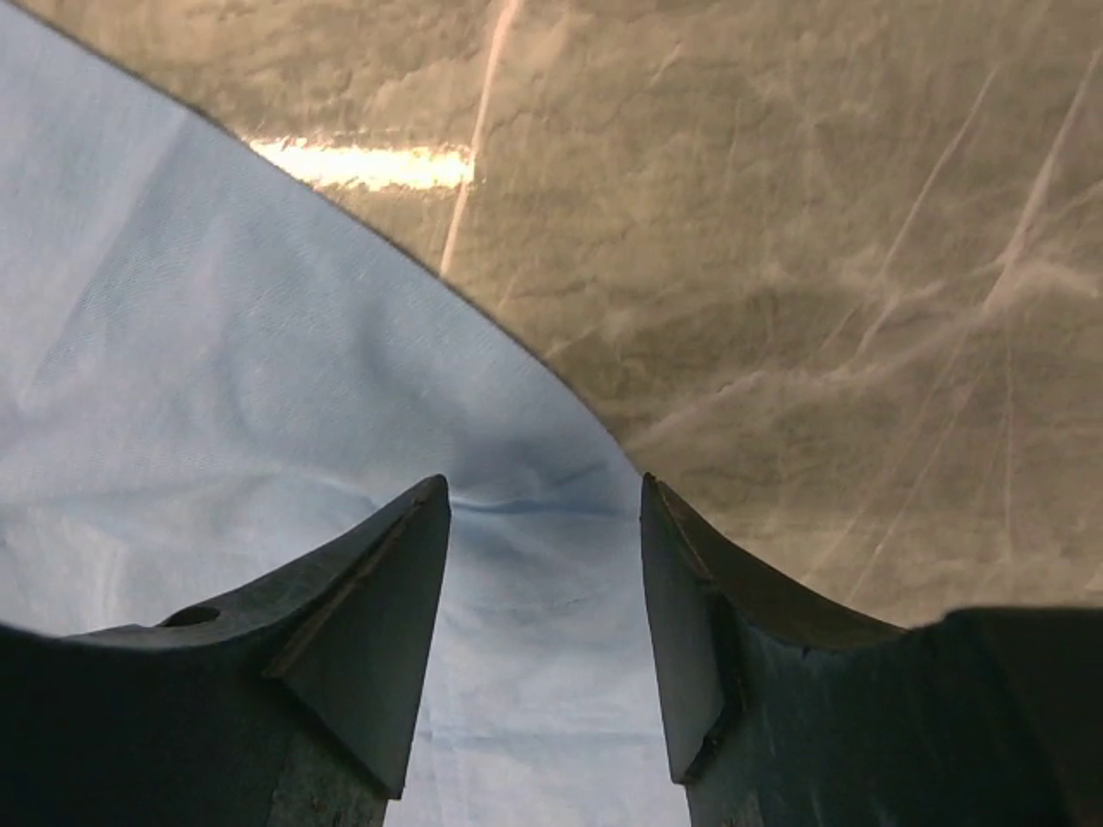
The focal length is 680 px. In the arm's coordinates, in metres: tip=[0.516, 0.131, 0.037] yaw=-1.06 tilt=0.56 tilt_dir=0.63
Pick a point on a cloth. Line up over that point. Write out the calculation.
Cloth: at (235, 371)
Spot straight below the gripper: (550, 459)
Error right in the image ≈ -0.077 m
Error up in the image ≈ 0.022 m
Image right, in the arm's axes = (cos(yaw), sin(yaw)) = (cos(-1.06), sin(-1.06)) = (0.489, -0.872)
Image up, in the arm's axes = (-sin(yaw), cos(yaw)) = (0.872, 0.489)
Move = error right * image right + error up * image up = -0.077 * (0.489, -0.872) + 0.022 * (0.872, 0.489) = (-0.018, 0.078) m
New position = tip + move = (0.516, 0.131) + (-0.018, 0.078) = (0.498, 0.209) m
Length of the move = sqrt((-0.018)^2 + 0.078^2) = 0.080 m
Lined up before the move (within 0.02 m)? 0.080 >= 0.02, so no
